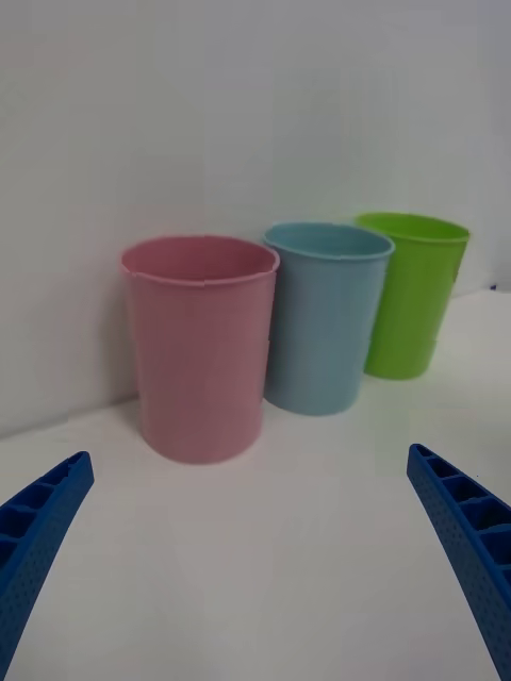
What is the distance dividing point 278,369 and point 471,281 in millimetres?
634

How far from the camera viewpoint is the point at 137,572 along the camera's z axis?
0.37 m

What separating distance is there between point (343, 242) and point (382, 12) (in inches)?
11.22

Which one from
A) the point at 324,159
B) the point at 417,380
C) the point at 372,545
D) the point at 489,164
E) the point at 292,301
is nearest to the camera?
the point at 372,545

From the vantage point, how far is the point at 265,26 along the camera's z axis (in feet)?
1.50

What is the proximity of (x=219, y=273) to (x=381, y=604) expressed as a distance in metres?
0.38

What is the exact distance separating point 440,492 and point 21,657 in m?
0.35

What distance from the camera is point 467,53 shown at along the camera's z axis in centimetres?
62.8

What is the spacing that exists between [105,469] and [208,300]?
243mm

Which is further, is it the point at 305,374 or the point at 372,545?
the point at 305,374

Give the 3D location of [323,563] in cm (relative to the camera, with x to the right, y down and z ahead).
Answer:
(6.3, 20.2, 38.0)

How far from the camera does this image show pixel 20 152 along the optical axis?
395mm

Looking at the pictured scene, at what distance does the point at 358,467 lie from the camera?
490 millimetres

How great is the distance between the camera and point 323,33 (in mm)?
494

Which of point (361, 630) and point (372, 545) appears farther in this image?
point (372, 545)

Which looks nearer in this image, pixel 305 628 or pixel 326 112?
pixel 305 628

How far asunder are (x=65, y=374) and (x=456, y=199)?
0.73m

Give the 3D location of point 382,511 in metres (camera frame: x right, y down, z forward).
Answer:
(0.134, 0.176, 0.433)

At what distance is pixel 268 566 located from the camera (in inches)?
14.80

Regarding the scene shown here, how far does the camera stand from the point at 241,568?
37.3 centimetres

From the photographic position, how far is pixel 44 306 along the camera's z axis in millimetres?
468

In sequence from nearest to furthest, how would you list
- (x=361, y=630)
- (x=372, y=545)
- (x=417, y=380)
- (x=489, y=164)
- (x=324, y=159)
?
(x=361, y=630) < (x=372, y=545) < (x=324, y=159) < (x=417, y=380) < (x=489, y=164)

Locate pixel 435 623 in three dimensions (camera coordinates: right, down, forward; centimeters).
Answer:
(14.7, 22.7, 33.4)
